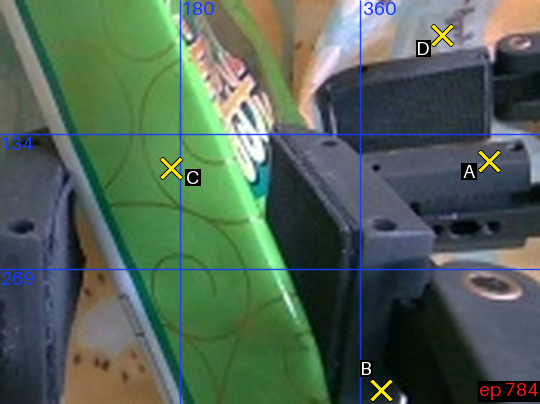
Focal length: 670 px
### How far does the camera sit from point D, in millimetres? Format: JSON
{"estimate_mm": 191}

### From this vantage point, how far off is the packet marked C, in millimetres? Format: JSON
{"estimate_mm": 86}

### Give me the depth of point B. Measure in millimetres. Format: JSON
{"estimate_mm": 84}

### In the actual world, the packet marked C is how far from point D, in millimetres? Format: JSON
{"estimate_mm": 127}

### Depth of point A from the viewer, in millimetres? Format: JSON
{"estimate_mm": 125}

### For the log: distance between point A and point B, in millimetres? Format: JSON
{"estimate_mm": 56}

